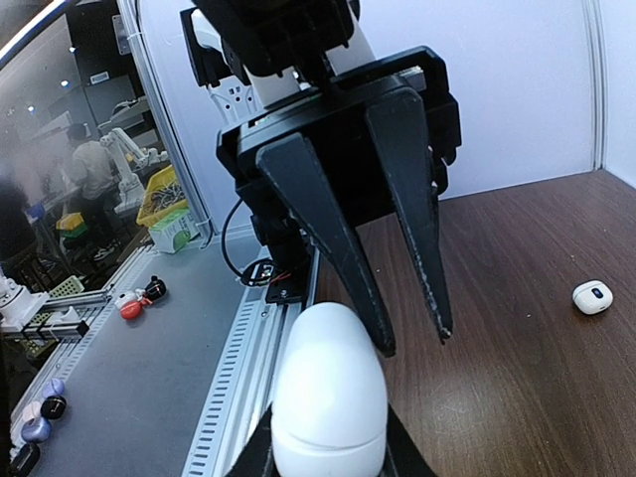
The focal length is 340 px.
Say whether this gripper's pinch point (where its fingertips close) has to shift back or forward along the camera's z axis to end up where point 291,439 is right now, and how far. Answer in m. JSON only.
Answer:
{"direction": "back", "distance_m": 0.037}

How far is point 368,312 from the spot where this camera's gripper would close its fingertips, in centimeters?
3.5

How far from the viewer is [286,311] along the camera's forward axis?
502 mm

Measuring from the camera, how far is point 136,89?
0.722 m

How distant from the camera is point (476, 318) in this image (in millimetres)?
390

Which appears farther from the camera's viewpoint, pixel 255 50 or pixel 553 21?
pixel 553 21

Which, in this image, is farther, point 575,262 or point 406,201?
point 575,262

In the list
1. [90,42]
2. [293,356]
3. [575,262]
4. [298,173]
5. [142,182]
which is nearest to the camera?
[293,356]

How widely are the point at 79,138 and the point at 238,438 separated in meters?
3.610

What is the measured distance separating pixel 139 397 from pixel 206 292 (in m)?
0.244

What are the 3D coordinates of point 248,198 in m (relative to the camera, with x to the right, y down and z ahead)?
(-0.033, -0.017, 0.147)

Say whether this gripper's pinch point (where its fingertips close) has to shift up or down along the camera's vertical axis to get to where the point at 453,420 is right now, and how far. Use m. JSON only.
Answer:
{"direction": "down", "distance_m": 0.129}

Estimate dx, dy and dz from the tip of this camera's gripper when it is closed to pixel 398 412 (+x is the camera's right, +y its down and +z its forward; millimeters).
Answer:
(77, 129, 220)

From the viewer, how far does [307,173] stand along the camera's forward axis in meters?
0.108

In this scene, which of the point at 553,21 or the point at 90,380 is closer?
the point at 90,380

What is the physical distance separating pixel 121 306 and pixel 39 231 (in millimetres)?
2840

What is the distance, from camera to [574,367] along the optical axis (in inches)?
10.96

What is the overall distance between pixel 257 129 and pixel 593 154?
0.903 m

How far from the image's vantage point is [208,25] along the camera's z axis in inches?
12.81

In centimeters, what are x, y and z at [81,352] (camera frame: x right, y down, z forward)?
(-47.9, 23.0, 52.5)

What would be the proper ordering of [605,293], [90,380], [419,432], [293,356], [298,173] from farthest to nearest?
1. [90,380]
2. [605,293]
3. [419,432]
4. [298,173]
5. [293,356]

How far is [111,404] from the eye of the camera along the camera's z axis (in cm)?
39.5

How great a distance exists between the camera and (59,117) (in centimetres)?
249.4

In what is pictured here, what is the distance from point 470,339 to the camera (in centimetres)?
36.5

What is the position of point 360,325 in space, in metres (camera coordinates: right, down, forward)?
(0.011, 0.026, 0.095)

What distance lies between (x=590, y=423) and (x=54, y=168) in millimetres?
3792

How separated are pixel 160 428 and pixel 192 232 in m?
0.562
